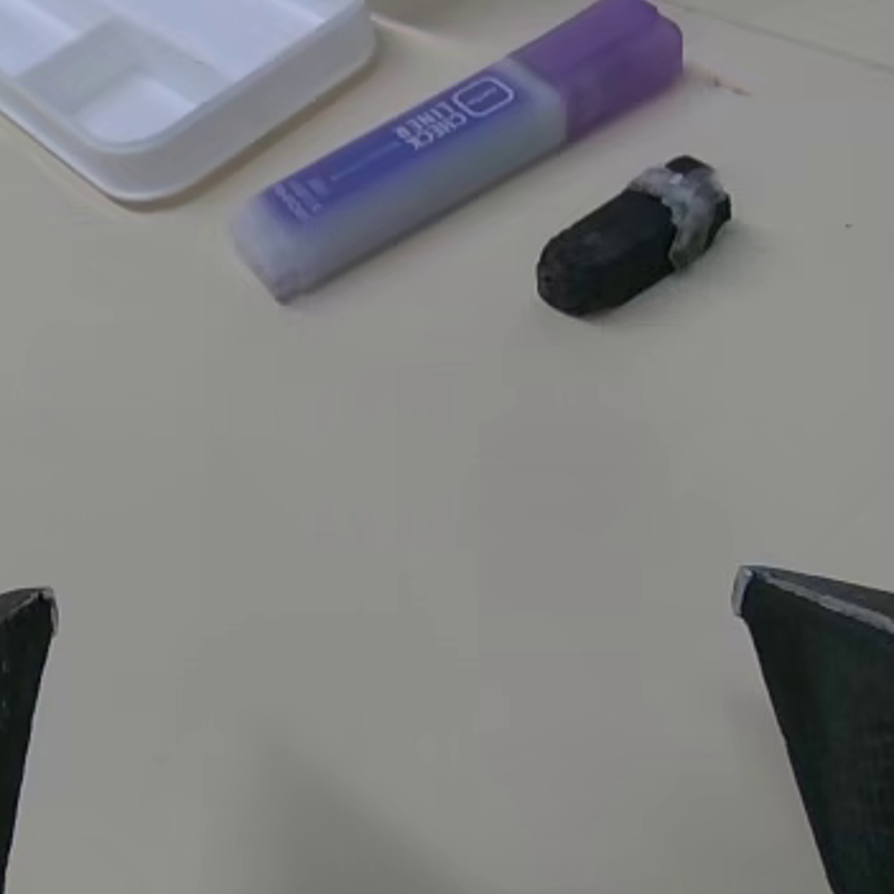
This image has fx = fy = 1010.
Operator: Determine whether the purple marker is wider than 0.01 metres.
Robot: yes
Operator: In the real world, how long is the purple marker?
Robot: 0.115 metres
Operator: Looking at this photo, what's the depth of the purple marker?
Robot: 0.226 metres
